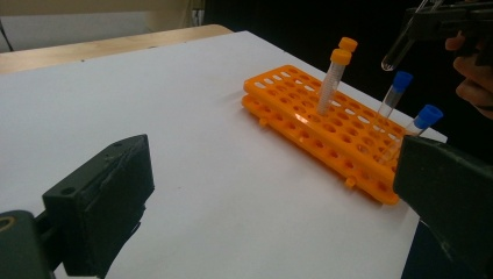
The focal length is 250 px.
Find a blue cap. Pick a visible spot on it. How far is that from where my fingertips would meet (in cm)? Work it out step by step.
Where the fingertips would meet: pixel (268, 143), depth ≈ 11.2 cm
Blue cap: pixel (430, 114), depth ≈ 22.5 cm
Ahead = object depth - fingertip depth = 22.5 - 11.2 = 11.3 cm
Right of the fingertips ≈ 15.6 cm
Down from the fingertips ≈ -2.5 cm
Total distance = sqrt(ahead^2 + right^2 + down^2) = sqrt(11.3^2 + 15.6^2 + (-2.5)^2) = 19.4 cm
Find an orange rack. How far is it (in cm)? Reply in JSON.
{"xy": [337, 136], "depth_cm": 30.1}
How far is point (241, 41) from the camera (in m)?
0.587
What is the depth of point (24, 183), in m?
0.227
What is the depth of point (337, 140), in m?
0.296
